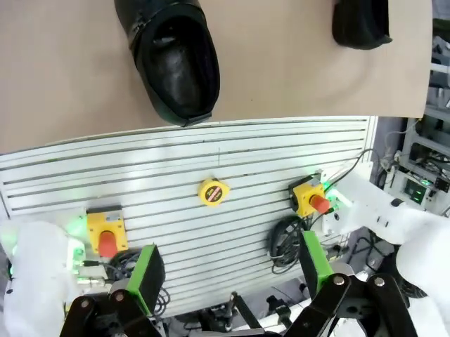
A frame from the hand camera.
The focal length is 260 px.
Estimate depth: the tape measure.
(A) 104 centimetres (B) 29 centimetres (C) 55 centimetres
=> C
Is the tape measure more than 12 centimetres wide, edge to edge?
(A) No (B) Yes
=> A
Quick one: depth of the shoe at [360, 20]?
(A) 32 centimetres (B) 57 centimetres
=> A
